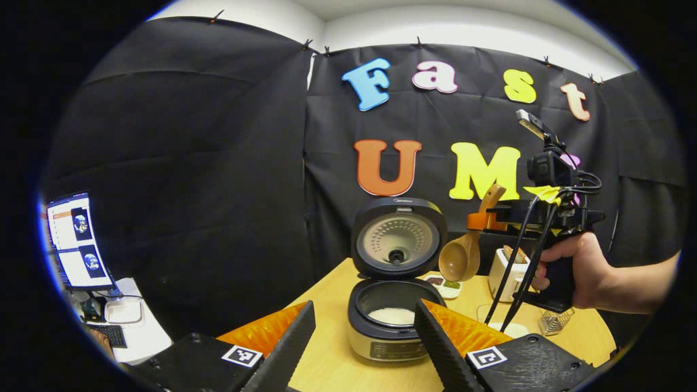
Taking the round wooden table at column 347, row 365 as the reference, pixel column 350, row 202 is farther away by 70 centimeters.
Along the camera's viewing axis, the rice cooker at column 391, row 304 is 52 centimeters out.
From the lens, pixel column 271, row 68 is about 77 centimeters away.
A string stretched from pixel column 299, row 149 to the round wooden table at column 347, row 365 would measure 98 centimeters.
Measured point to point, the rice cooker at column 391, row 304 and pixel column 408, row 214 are 31 centimeters apart.
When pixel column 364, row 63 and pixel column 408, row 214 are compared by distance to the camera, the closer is pixel column 408, row 214.
